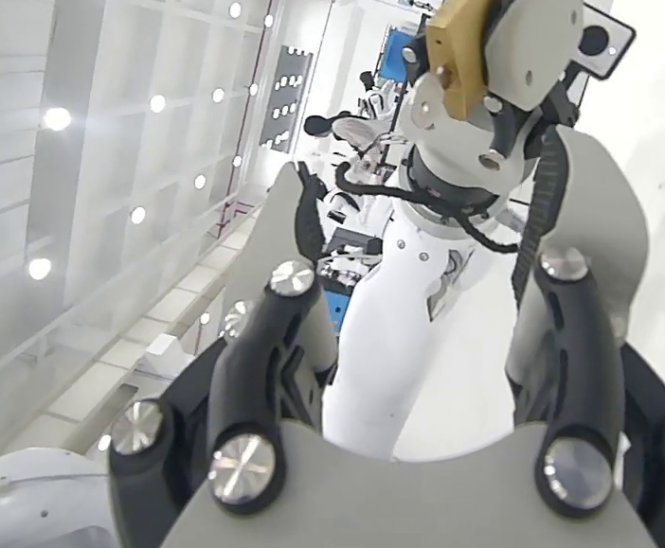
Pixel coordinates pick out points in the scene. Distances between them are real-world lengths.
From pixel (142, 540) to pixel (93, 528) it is 0.481 meters.
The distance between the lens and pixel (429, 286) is 0.329 meters.
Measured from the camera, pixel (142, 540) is 0.073 meters away.
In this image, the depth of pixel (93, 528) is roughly 0.478 meters.
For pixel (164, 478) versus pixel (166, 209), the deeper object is pixel (166, 209).
